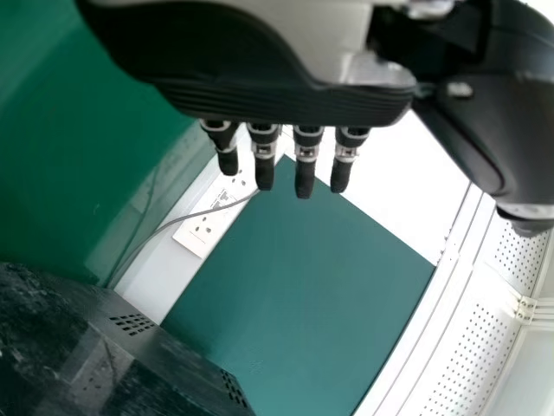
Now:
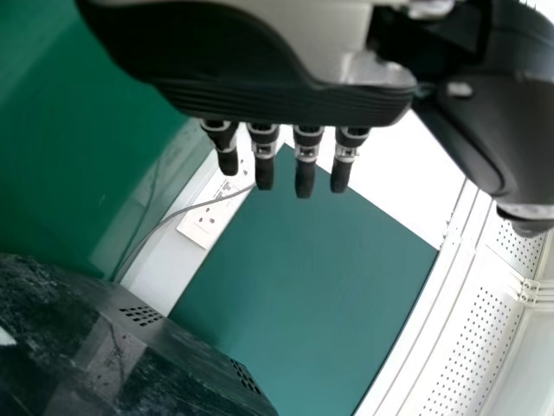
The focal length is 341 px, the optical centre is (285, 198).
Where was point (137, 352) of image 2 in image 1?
[122, 364]
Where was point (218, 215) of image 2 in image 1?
[215, 224]
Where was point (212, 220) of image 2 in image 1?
[208, 229]
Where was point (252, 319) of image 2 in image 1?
[245, 329]
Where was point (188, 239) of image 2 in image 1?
[184, 248]
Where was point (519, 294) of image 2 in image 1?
[516, 311]
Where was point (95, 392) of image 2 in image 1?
[76, 405]
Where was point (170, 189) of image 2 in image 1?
[168, 197]
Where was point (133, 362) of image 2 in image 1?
[118, 375]
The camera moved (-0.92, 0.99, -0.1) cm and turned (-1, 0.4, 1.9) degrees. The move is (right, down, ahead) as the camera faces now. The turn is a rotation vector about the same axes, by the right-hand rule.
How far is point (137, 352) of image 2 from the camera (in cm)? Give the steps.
Same point in image 1: (122, 364)
Lens distortion: too large to triangulate
Depth ≈ 20.4 cm
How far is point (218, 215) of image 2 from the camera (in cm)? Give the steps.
Same point in image 1: (215, 224)
Lens distortion: small
Without the rotation = (215, 224) rotated by (1, -0.4, -1.9) degrees = (213, 220)
Disparity in x = 213 - 218 = -5 px, too small to triangulate
Depth ≈ 59.8 cm
